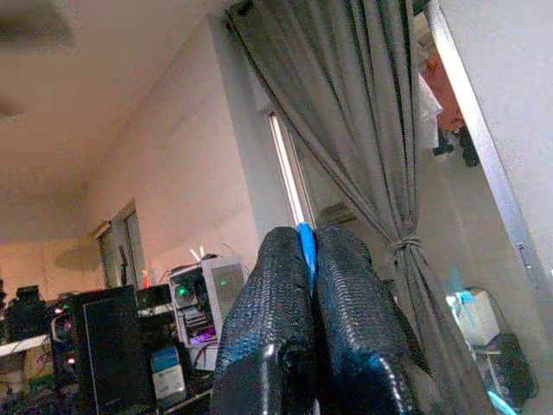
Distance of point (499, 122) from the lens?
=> 47.2 inches
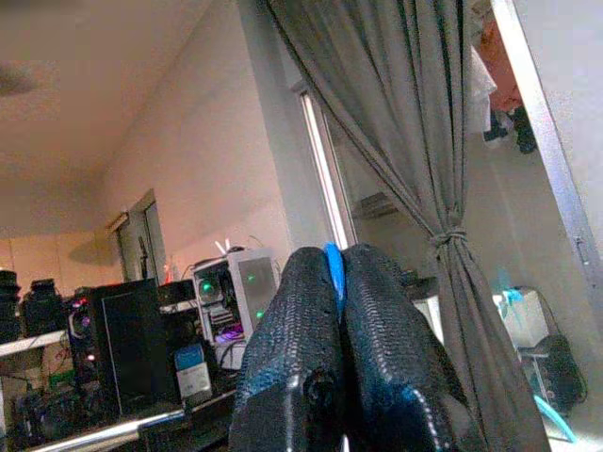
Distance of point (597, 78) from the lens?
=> 43.0 inches
